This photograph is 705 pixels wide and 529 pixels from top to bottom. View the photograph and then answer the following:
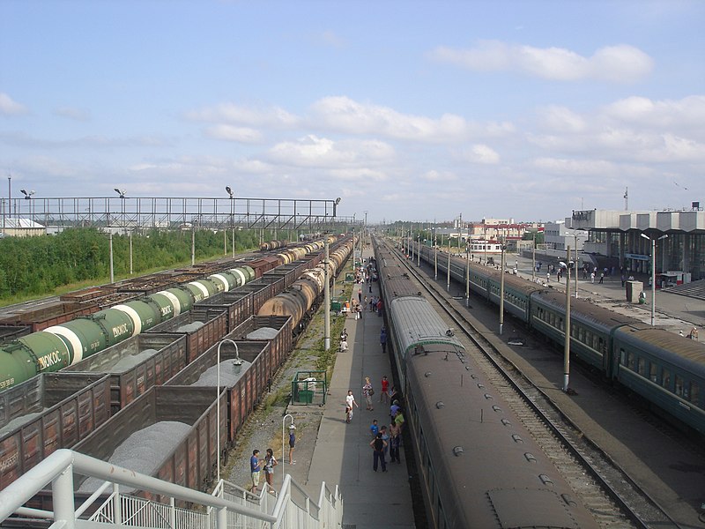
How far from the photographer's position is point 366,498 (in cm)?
1467

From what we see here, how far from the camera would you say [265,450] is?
1816 centimetres

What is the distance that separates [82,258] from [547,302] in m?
55.3

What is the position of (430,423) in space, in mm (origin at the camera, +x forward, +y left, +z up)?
(11984, -1587, -3236)

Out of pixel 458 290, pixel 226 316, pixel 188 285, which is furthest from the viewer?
pixel 458 290

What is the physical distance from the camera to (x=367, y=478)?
52.1 feet

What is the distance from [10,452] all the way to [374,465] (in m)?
8.82

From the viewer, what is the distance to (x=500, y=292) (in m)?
39.2

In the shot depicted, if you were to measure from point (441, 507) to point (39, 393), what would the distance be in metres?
13.3

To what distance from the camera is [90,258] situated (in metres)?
69.8

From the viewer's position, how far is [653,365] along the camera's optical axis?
19.4 metres

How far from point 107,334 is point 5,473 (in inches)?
453

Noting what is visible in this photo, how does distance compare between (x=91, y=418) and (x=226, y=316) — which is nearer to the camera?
(x=91, y=418)

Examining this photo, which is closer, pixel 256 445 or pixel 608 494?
pixel 608 494

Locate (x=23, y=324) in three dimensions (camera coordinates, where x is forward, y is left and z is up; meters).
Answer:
(24.89, 13.91, -2.51)

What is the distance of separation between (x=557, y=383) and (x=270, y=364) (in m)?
12.2

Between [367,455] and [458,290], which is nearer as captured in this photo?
[367,455]

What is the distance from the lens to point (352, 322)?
42.5 metres

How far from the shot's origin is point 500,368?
88.2 ft

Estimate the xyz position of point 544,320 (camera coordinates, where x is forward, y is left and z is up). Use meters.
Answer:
(32.75, -10.66, -3.11)

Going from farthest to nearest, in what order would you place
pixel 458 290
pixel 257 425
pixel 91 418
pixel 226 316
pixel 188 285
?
1. pixel 458 290
2. pixel 188 285
3. pixel 226 316
4. pixel 257 425
5. pixel 91 418

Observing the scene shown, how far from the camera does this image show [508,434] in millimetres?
10742

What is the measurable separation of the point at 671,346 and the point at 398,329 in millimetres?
9254
